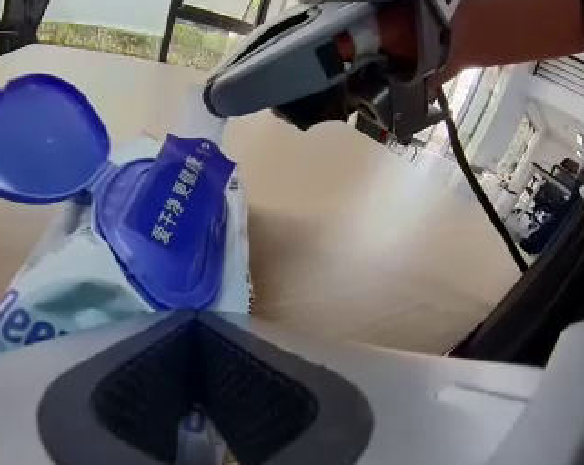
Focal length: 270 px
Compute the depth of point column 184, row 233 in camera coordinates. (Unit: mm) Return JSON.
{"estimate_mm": 126}
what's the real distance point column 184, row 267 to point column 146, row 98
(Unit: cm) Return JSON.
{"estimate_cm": 39}
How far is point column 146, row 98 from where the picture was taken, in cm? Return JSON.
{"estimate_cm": 37}
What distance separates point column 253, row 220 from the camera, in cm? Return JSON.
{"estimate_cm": 23}
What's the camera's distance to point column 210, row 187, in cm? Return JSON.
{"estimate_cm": 14}
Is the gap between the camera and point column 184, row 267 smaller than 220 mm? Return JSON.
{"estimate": true}
